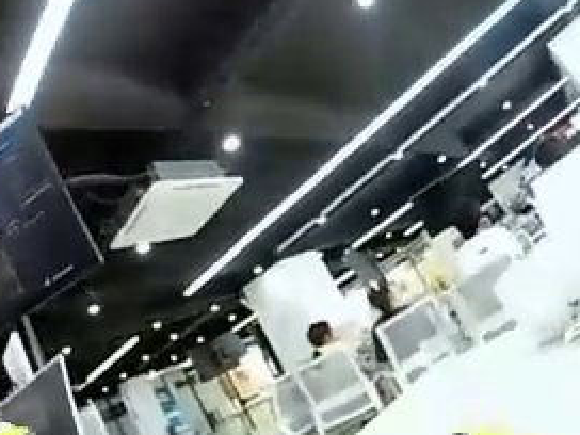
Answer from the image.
what's the real distance the point at column 242, row 73 to the point at column 169, row 406
Measure in m. A rough figure will do.
Answer: 3.7
Can you tell how far the point at column 146, row 135 is from the camera, in m? A rough figure will do.
Answer: 3.1
Tell me how far into the scene the point at column 169, row 406 sits, measured from the camera. Measure in m. A rough figure will do.
Answer: 4.6
How far back from the lens is the point at column 242, row 73, in m? A rough figure will do.
Answer: 3.0
camera to the point at column 188, row 412 longer than camera to the point at column 259, row 3? Yes or no?
Answer: Yes
